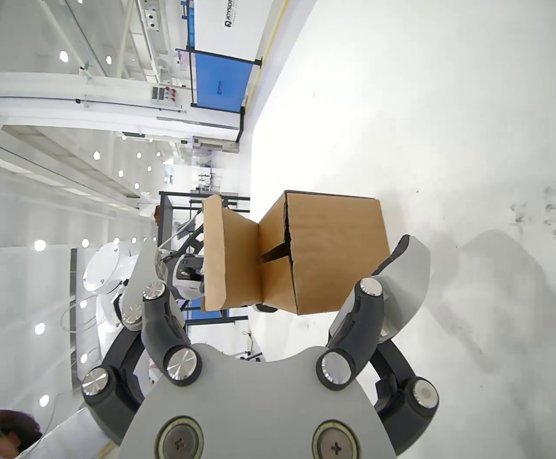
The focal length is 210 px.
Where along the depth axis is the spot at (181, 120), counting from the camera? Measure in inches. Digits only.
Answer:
145.5
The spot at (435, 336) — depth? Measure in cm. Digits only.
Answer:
11.6
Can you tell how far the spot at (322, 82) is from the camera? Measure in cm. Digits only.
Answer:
24.7
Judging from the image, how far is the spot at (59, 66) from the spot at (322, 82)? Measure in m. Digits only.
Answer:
4.942
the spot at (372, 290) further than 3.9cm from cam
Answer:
Yes.
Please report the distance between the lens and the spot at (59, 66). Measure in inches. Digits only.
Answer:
116.7
